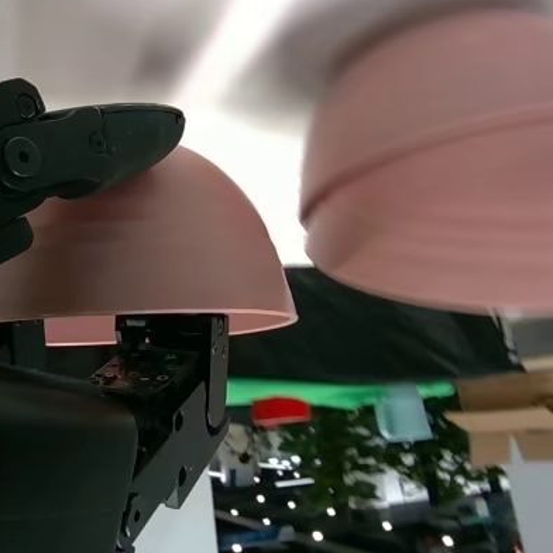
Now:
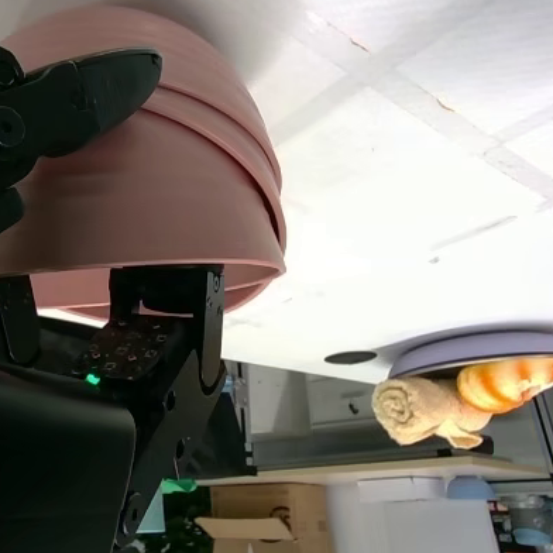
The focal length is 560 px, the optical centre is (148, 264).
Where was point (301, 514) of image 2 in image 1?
out of view
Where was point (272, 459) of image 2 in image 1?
[528, 346]
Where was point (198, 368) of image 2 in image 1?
on the gripper
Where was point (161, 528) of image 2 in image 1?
[426, 432]
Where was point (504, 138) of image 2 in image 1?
out of view
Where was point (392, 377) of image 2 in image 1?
out of view
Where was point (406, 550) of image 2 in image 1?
out of view
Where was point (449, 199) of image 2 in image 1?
out of view
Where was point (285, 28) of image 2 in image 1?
out of view
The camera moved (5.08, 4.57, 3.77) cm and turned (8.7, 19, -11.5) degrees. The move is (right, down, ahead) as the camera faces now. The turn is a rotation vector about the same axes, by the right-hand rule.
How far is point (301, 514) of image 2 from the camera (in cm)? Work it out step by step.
Match in image 1: out of view, so can't triangulate
Depth by eye ≈ 191.1 cm
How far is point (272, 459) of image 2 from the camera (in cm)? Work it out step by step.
Match in image 1: (528, 346)
Lens distortion: too large to triangulate
Depth by eye ≈ 188.7 cm
